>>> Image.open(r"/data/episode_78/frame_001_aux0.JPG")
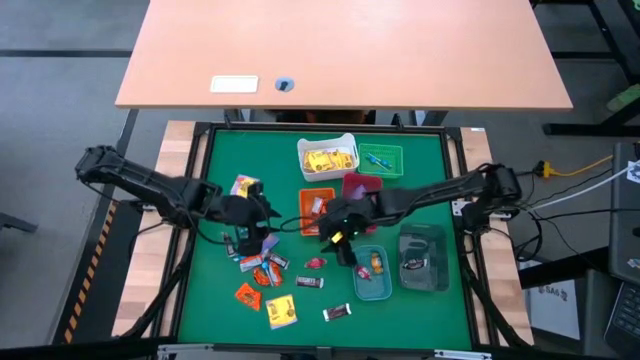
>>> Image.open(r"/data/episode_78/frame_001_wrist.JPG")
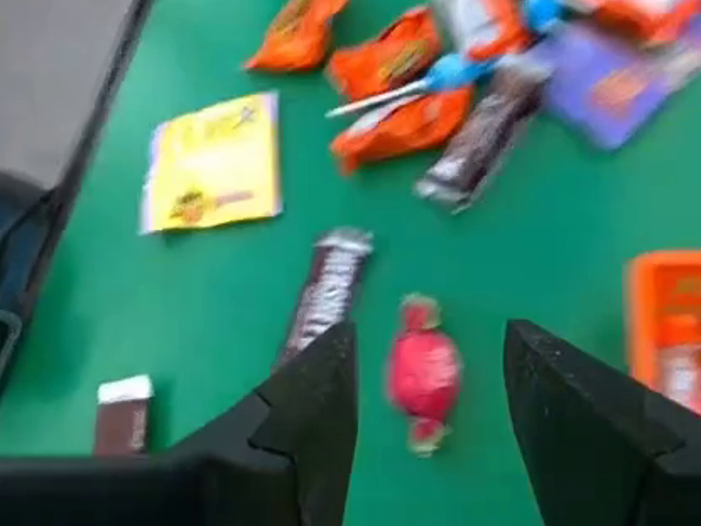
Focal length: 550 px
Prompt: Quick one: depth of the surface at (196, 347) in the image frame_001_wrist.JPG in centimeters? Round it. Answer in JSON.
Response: {"result_cm": 29}

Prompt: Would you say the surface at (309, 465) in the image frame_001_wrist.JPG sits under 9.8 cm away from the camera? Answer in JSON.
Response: {"result": true}

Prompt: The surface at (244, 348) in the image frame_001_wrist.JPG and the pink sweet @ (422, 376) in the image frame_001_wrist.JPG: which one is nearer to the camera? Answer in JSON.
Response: {"result": "pink sweet @ (422, 376) in the image frame_001_wrist.JPG"}

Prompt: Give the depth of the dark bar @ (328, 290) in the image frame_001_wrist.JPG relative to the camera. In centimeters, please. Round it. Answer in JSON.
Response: {"result_cm": 27}

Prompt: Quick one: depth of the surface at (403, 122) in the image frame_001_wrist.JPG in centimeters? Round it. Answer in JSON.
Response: {"result_cm": 28}

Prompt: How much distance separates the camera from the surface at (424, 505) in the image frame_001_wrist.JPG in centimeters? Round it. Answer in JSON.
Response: {"result_cm": 23}

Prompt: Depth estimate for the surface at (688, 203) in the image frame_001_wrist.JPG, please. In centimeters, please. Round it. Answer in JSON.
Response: {"result_cm": 24}

